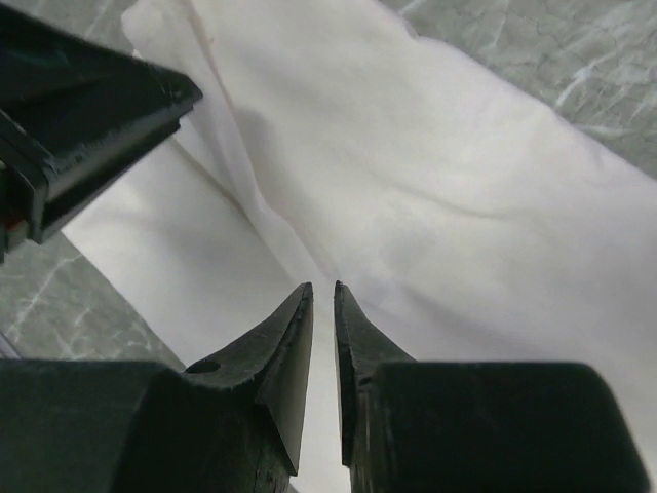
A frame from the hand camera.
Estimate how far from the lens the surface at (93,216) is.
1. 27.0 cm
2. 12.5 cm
1
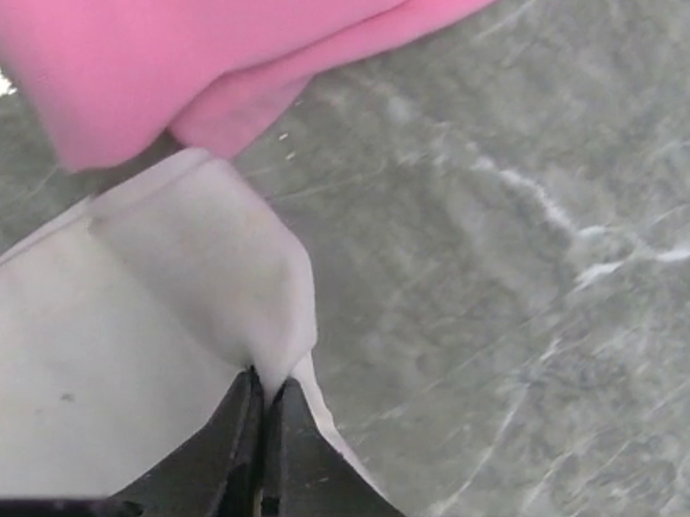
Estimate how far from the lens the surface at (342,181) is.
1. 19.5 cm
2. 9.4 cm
1
